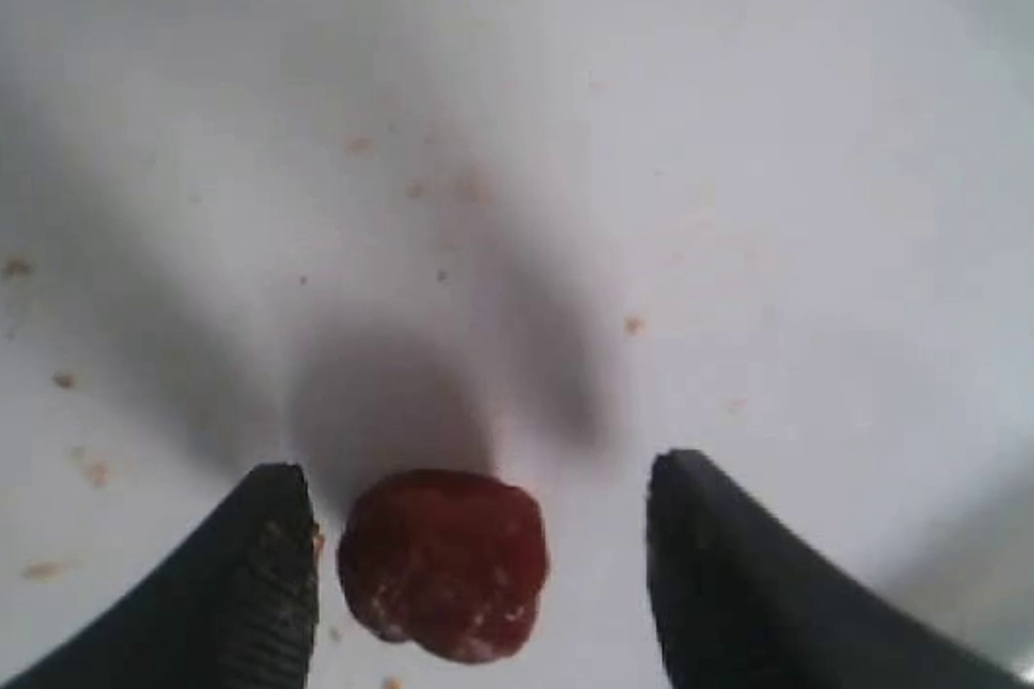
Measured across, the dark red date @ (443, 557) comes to 0.026 m.
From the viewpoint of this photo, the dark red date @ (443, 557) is 0.116 m away.
